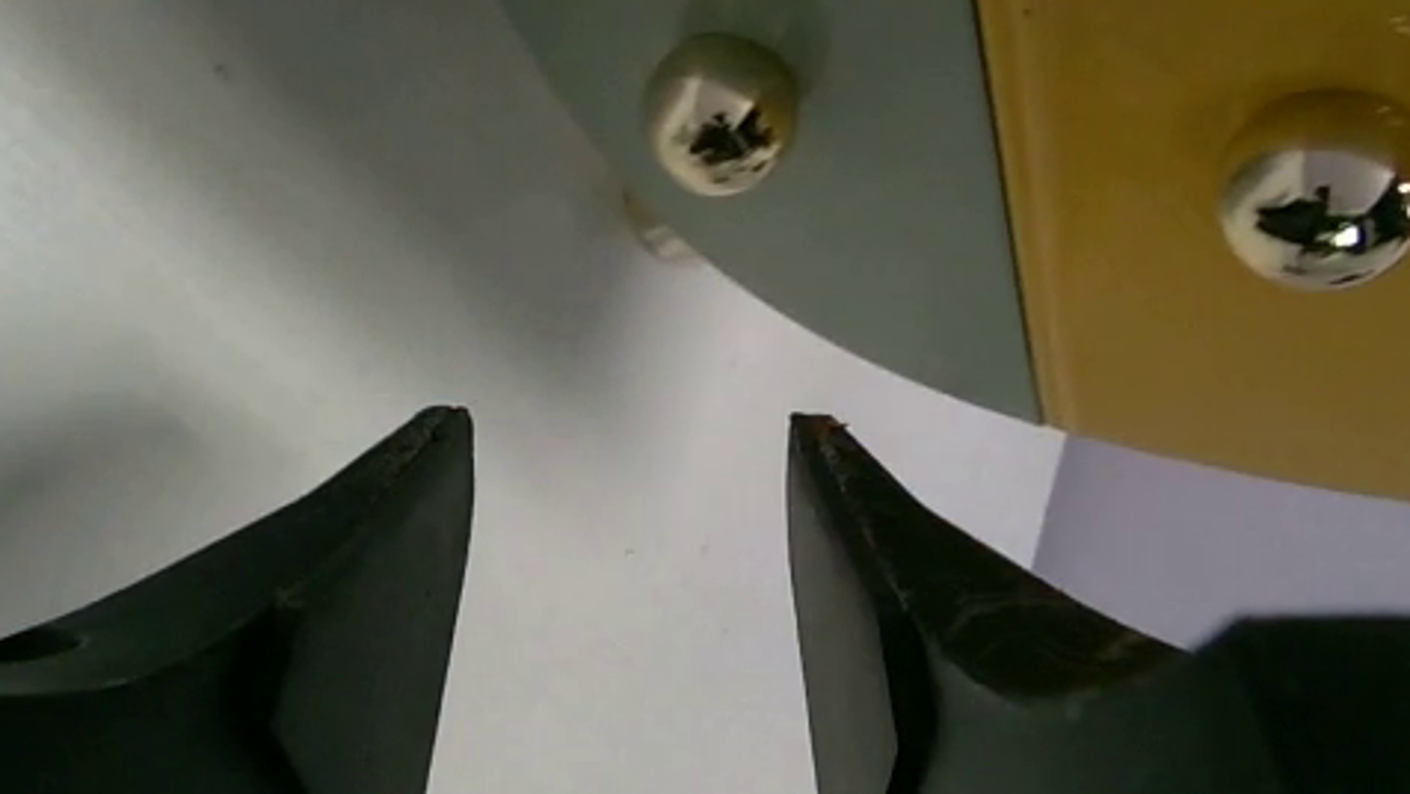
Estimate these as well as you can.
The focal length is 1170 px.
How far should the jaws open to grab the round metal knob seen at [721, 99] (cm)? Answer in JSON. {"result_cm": 2.1}
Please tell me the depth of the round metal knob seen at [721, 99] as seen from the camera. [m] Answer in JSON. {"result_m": 0.165}
